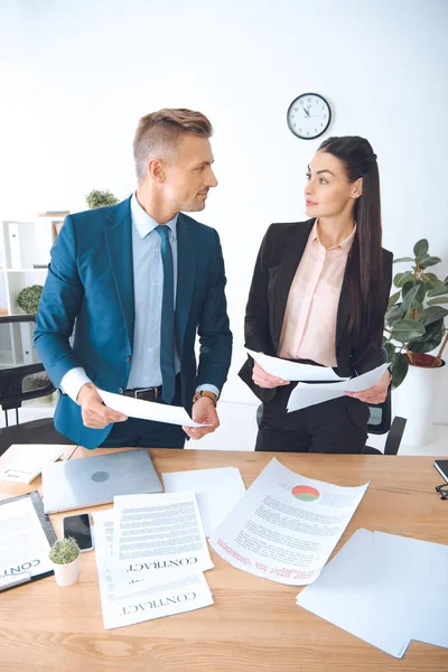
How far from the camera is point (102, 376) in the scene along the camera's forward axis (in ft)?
4.69

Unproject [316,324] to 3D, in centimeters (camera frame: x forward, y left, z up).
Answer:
(161, -32, 4)

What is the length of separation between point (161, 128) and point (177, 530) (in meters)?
1.14

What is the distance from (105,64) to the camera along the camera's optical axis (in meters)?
3.80

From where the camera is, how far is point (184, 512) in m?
1.05

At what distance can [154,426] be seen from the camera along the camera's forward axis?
1.52 m

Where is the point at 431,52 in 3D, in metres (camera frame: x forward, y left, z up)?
(3.26, -1.46, 1.99)

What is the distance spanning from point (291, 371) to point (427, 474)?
0.47m

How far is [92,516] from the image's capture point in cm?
103

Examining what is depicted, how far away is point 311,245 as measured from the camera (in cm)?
167

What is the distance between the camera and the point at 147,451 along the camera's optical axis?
1301mm

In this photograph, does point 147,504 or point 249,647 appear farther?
point 147,504

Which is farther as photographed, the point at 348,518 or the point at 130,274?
the point at 130,274

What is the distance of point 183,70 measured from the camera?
370 cm

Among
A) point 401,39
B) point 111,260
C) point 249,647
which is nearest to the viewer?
point 249,647

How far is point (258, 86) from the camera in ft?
11.8

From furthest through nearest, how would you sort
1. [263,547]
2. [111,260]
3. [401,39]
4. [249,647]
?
[401,39] → [111,260] → [263,547] → [249,647]

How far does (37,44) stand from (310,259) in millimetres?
3562

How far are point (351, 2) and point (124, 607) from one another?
3934 millimetres

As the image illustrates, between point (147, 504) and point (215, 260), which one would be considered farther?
point (215, 260)

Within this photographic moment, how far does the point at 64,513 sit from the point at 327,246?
3.91 feet

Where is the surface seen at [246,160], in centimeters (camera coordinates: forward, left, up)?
(375, -19, 142)

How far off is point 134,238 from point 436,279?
2.49 metres
